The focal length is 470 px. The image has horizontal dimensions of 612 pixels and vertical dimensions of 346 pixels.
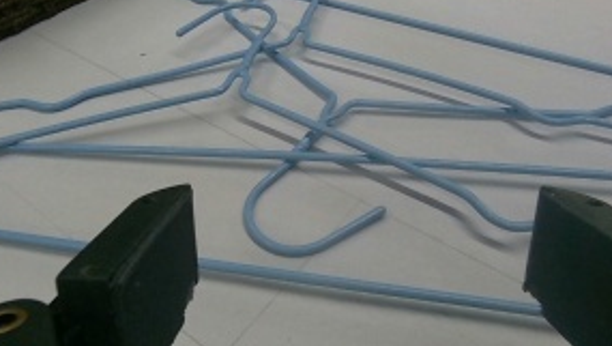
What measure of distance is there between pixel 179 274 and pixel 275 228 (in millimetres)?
122

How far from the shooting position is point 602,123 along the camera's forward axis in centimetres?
23.7

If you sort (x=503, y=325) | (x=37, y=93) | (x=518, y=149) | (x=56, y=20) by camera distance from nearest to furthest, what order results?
1. (x=503, y=325)
2. (x=518, y=149)
3. (x=37, y=93)
4. (x=56, y=20)

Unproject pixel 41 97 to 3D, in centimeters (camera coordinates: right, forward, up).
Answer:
(-15.9, 28.7, 4.5)

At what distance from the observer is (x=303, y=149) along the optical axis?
0.240 metres

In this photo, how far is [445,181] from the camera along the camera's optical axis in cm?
21.6

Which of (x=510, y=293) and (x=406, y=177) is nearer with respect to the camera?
(x=510, y=293)

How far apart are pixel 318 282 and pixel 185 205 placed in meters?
0.107

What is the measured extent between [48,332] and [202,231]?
5.89 inches

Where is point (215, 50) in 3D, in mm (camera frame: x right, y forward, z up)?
(-59, 311, 80)

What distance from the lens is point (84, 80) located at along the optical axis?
29.6 cm

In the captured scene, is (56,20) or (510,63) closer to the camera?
(510,63)

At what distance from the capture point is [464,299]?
0.574 ft

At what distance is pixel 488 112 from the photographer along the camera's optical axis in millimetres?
250

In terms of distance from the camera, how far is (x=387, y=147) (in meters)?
0.238

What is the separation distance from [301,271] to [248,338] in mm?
34

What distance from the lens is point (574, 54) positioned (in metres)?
0.283

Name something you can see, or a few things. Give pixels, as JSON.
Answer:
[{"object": "blue wire hangers", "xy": [381, 136]}]
